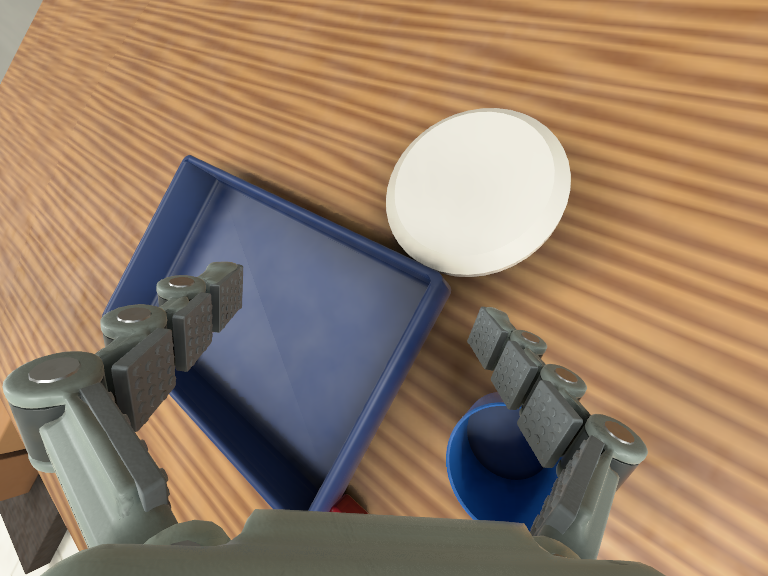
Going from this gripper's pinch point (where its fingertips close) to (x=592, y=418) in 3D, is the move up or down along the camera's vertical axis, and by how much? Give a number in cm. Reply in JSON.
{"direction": "down", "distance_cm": 3.0}

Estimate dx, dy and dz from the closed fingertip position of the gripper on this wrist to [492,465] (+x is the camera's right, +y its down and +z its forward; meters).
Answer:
(0.088, 0.120, 0.067)

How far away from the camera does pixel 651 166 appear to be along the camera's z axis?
0.727 ft

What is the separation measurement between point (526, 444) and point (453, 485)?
77 mm

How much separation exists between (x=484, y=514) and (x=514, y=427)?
6.7 centimetres

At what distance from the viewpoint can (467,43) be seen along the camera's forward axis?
29.6 cm

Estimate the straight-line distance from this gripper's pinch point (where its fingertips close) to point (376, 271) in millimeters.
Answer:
133

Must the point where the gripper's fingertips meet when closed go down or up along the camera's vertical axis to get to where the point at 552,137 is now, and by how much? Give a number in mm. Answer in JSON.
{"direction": "up", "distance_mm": 112}

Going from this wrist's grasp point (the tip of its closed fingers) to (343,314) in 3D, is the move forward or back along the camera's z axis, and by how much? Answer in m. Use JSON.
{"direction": "forward", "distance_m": 0.136}

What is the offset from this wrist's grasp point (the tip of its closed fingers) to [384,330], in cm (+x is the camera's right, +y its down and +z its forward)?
(1.0, 2.9, 11.8)

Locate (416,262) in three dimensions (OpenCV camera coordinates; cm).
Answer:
(2.4, -1.9, 22.3)

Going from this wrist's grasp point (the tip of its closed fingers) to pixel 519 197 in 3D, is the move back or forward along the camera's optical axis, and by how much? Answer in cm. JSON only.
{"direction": "forward", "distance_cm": 4.9}

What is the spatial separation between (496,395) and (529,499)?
6.1cm

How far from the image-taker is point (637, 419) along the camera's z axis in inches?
7.83

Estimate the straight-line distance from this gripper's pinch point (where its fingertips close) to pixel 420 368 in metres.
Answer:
0.129

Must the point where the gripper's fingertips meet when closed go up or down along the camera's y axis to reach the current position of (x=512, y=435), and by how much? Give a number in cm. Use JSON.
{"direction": "down", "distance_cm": 9.7}

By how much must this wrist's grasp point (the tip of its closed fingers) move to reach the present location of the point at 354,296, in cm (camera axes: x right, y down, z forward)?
(-1.9, -0.1, 13.5)

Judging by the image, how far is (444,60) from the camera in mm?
302

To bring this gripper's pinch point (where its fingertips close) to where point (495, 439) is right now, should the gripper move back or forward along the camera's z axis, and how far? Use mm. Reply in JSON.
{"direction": "forward", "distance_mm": 69}

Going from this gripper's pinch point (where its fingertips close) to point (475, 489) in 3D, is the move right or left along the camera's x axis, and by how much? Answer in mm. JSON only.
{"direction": "right", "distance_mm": 66}
